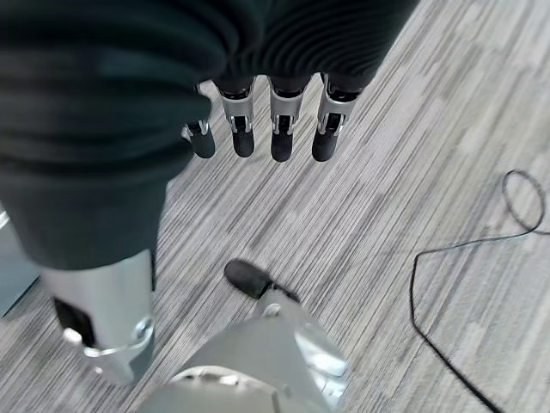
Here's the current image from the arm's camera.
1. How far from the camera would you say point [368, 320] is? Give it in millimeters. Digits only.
580
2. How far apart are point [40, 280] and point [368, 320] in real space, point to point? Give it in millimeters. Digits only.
687
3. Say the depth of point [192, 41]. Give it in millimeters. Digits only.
51
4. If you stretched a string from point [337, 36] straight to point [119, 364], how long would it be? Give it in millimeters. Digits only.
109
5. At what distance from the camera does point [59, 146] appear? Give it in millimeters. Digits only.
43
